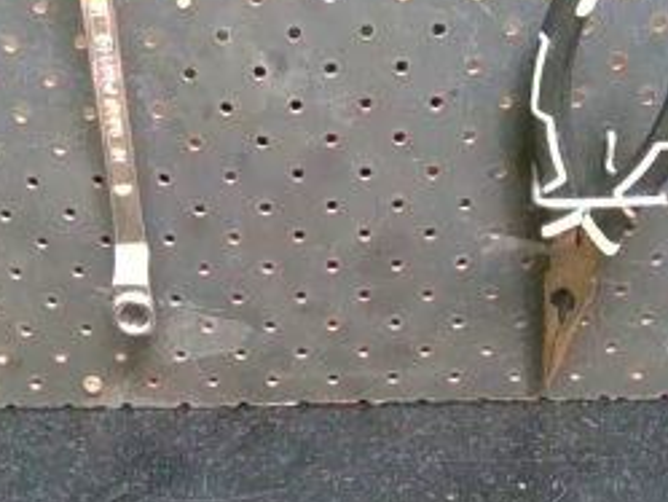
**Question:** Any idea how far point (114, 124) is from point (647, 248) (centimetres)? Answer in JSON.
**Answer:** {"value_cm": 21.3}

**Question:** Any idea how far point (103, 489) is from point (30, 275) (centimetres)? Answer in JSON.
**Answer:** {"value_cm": 9.2}

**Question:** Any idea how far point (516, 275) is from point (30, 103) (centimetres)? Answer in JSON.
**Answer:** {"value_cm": 20.0}

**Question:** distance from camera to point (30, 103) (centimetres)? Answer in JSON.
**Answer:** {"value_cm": 32.2}

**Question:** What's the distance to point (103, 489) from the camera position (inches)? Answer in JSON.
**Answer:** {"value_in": 12.9}

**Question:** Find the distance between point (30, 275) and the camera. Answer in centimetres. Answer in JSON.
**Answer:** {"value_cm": 34.8}

